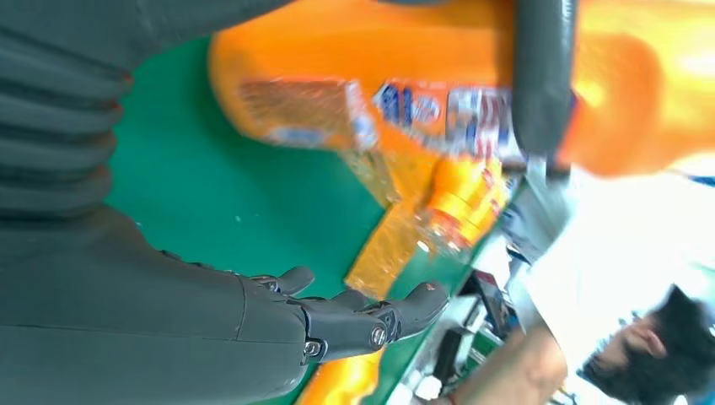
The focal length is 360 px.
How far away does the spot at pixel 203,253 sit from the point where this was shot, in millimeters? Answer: approximately 268 millimeters
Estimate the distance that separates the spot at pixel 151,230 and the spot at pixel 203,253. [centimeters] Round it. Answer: approximately 5 centimeters
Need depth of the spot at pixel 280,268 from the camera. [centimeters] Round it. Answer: approximately 34 centimeters
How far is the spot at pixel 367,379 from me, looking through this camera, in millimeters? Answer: approximately 419 millimeters
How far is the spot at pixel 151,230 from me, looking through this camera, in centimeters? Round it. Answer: approximately 23 centimeters
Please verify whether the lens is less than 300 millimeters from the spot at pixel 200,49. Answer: yes
